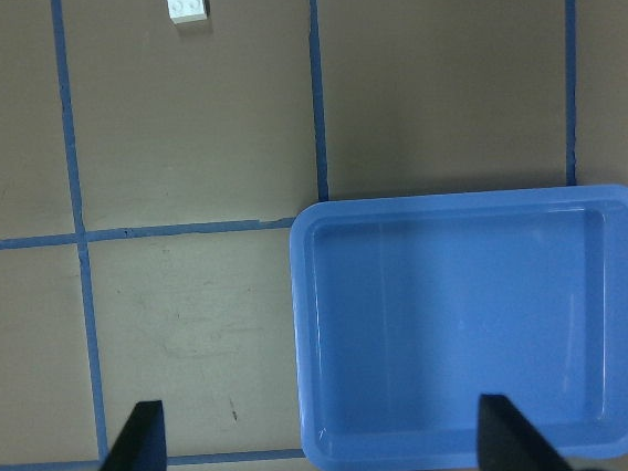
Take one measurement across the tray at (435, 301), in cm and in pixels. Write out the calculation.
True span ≈ 26.1 cm
Opposite edges: (457, 195), (473, 465)
Span in pixels = √((473 - 457)² + (465 - 195)²) = 270 px
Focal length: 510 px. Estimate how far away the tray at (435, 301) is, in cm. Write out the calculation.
Depth = focal length × true span / span in pixels = 510 × 26.1 / 270 = 49.3 cm
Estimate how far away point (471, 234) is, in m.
0.500
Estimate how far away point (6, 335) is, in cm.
51.4
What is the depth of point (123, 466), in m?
0.113
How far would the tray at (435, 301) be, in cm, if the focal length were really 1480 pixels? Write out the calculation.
Depth = focal length × true span / span in pixels = 1480 × 26.1 / 270 = 143.1 cm
